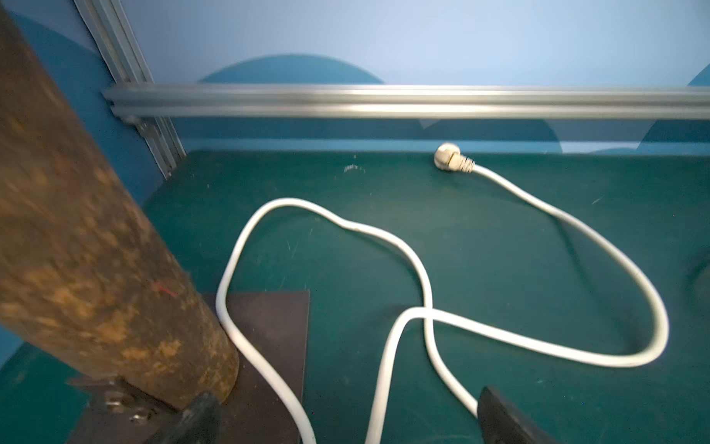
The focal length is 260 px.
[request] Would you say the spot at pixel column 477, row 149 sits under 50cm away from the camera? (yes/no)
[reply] yes
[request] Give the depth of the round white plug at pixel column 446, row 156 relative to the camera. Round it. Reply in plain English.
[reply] The distance between the lens and the round white plug at pixel column 446, row 156 is 35cm.
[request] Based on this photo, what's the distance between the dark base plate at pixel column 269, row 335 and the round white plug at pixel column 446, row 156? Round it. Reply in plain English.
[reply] The actual distance between the dark base plate at pixel column 269, row 335 and the round white plug at pixel column 446, row 156 is close to 29cm.
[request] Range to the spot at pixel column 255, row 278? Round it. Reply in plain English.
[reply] The range from the camera to the spot at pixel column 255, row 278 is 22cm.
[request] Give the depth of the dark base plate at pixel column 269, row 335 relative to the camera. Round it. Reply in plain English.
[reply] Seen from the camera, the dark base plate at pixel column 269, row 335 lies at a depth of 19cm.
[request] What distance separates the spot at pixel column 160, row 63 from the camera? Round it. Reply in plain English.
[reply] The spot at pixel column 160, row 63 has a depth from the camera of 35cm.
